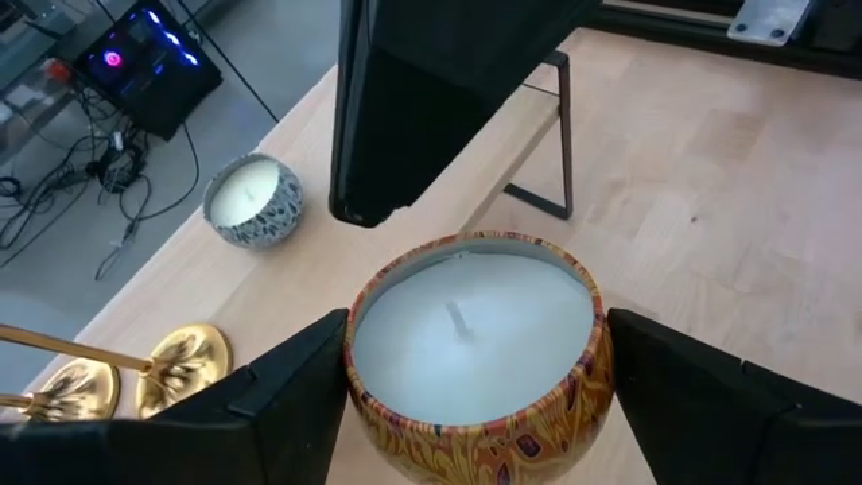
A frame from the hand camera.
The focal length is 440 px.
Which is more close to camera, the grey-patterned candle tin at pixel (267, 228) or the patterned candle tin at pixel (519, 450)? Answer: Closer: the patterned candle tin
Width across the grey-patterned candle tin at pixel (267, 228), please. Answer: About 6cm, judging by the image.
